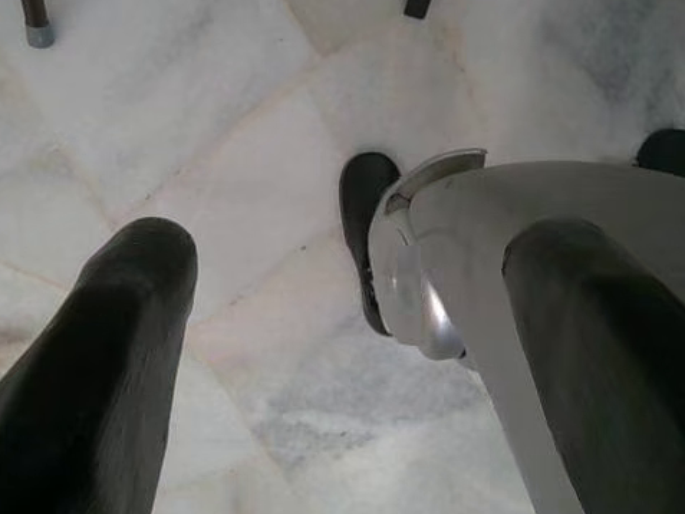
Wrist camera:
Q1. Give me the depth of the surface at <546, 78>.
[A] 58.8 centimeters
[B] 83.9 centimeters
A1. A

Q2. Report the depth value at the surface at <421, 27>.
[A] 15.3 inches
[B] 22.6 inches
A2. B

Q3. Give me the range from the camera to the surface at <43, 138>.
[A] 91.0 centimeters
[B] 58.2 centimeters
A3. B

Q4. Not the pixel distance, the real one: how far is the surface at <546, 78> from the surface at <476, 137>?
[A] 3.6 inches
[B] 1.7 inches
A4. A

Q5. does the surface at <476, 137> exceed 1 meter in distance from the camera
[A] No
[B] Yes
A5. A

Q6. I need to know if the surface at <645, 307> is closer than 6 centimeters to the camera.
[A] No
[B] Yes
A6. A

